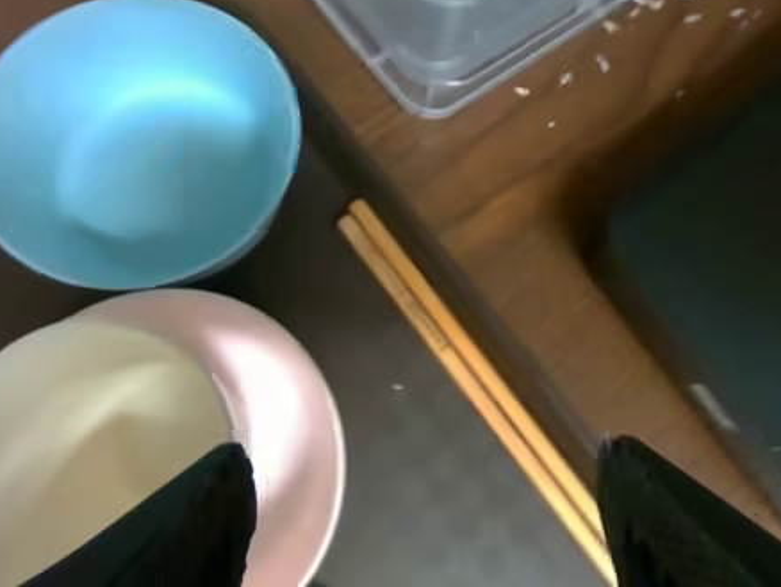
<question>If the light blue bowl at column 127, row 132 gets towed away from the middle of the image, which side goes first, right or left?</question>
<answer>left</answer>
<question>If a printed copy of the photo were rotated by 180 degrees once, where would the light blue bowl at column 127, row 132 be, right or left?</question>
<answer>right</answer>
